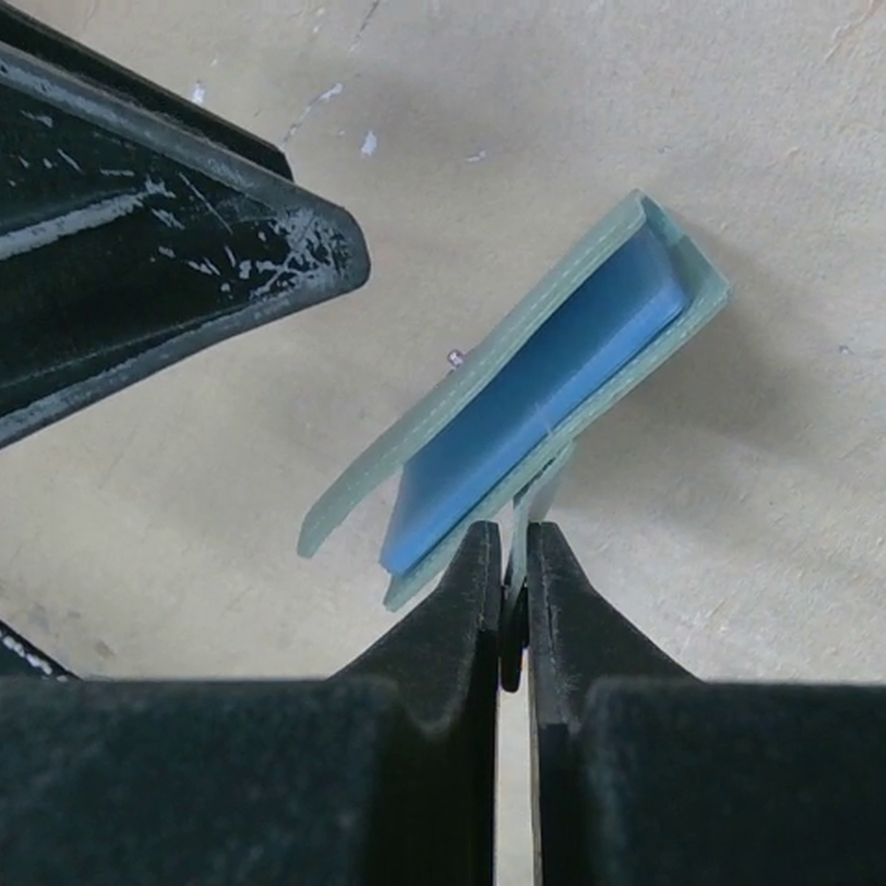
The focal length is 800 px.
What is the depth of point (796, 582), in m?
0.212
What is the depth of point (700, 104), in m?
0.210
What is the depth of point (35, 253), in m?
0.112
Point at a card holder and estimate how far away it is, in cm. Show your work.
Location: (632, 294)
Edge pixels: (464, 364), (562, 464)
Size in the image = √((562 - 464)² + (464 - 364)²) = 140 px
True size ≈ 2.9 cm
Depth = focal length · true size / size in the image = 800 · 2.9 / 140 = 16.6 cm
